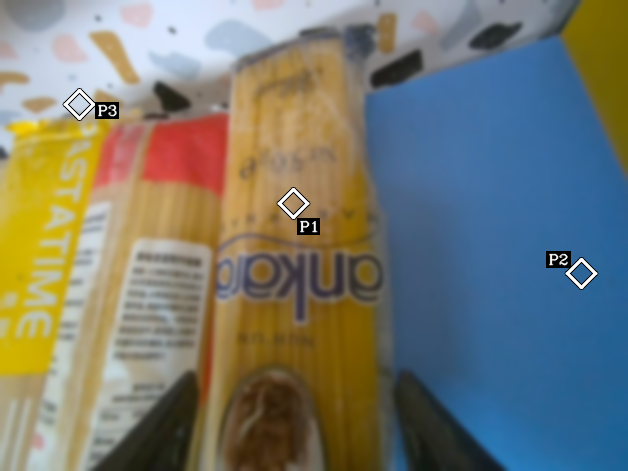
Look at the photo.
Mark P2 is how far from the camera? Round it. Roughly 4 inches
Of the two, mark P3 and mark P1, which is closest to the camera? Mark P1
